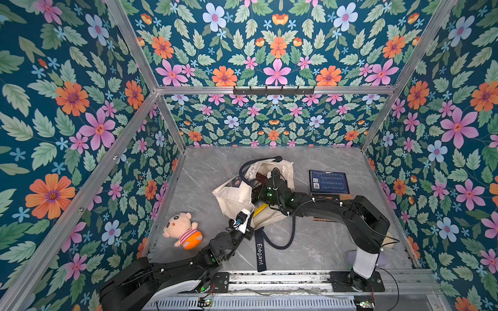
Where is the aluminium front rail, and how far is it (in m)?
(399, 289), 0.696 m
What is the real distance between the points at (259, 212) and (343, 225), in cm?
48.0
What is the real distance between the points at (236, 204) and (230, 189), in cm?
7.0
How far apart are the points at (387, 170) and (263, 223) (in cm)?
75.5
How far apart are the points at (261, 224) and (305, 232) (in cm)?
22.4
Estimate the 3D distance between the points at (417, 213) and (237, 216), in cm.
81.1
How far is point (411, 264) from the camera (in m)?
0.808
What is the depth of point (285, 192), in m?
0.699
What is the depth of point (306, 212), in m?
0.620
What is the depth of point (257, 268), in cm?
78.5
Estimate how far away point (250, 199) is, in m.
0.723
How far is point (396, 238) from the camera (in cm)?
87.0
